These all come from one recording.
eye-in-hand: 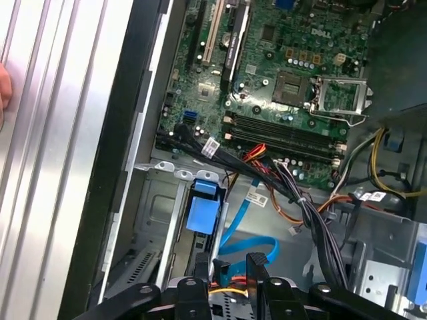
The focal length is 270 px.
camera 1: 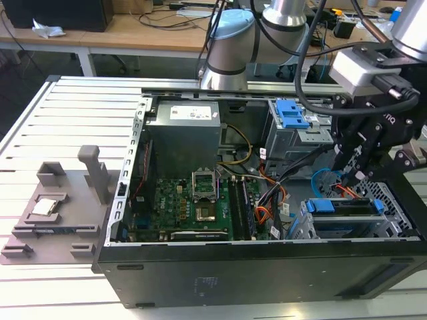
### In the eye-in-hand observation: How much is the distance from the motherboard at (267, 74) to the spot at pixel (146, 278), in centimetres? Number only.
28.5

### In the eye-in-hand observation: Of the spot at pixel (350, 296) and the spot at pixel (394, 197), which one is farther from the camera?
spot at pixel (394, 197)

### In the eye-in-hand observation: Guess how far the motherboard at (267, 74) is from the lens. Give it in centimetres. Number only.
34.9

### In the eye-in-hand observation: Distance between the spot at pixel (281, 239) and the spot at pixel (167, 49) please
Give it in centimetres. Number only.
28.2

